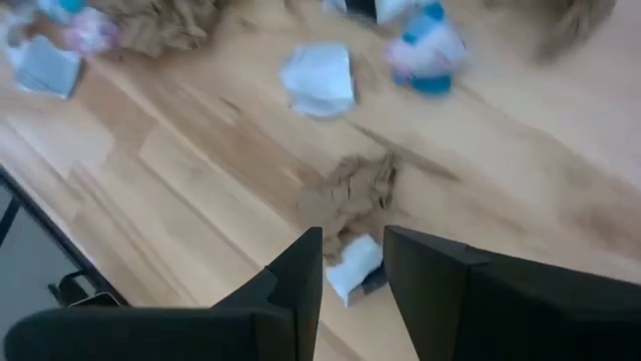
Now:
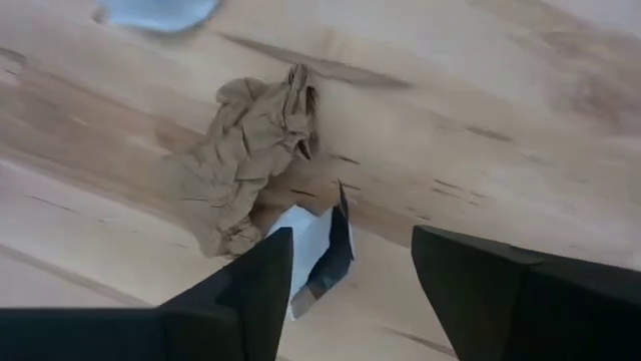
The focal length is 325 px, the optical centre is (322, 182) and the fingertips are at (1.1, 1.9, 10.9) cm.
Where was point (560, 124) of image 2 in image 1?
[563, 230]
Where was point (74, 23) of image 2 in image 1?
[273, 100]
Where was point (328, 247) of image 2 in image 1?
[380, 263]
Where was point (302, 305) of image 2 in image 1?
[355, 297]
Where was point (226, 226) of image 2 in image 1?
[324, 235]
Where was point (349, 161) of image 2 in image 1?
[408, 216]
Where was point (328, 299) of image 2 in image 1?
[372, 298]
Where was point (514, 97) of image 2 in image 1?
[532, 203]
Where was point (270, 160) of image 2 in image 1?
[360, 204]
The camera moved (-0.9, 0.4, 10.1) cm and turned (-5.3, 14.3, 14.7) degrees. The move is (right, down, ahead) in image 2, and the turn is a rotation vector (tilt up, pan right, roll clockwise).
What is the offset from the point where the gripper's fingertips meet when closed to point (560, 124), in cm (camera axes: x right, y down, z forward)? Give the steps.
In image 1: (563, 230)
Lens distortion: small
Without the rotation = (563, 230) rotated by (5.3, -14.3, -14.7) degrees = (455, 151)
Parallax in x = 455 - 560 = -105 px
Pixels from centre = 455 - 322 = 133 px
Depth = (focal length · move right - pixels from centre · move ahead) / parallax = (325 · (-0.9) - 133 · 10.1) / (-105) = (-292.5 - 1343.3) / (-105) = -1635.8 / (-105) = 15.6 cm
Right of the camera ≈ 11.6 cm
Down from the camera ≈ -2.8 cm
From the fingertips = (right, down, depth) - fingertips = (11.6, -2.8, 15.6) - (1.1, 1.9, 10.9) = (10.5, -4.7, 4.7) cm
Between the fingers? no
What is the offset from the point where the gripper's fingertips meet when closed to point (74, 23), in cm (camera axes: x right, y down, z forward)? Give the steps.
In image 1: (273, 100)
Lens distortion: small
Without the rotation = (273, 100) rotated by (5.3, -14.3, -14.7) degrees = (157, 87)
Parallax in x = 157 - 74 = 83 px
Pixels from centre = 157 - 322 = -165 px
Depth = (focal length · move right - pixels from centre · move ahead) / parallax = (325 · (-0.9) - (-165) · 10.1) / 83 = (-292.5 - (-1666.5)) / 83 = 1374 / 83 = 16.6 cm
Right of the camera ≈ -12.8 cm
Down from the camera ≈ -8.2 cm
From the fingertips = (right, down, depth) - fingertips = (-12.8, -8.2, 16.6) - (1.1, 1.9, 10.9) = (-13.9, -10.1, 5.7) cm
Between the fingers? no
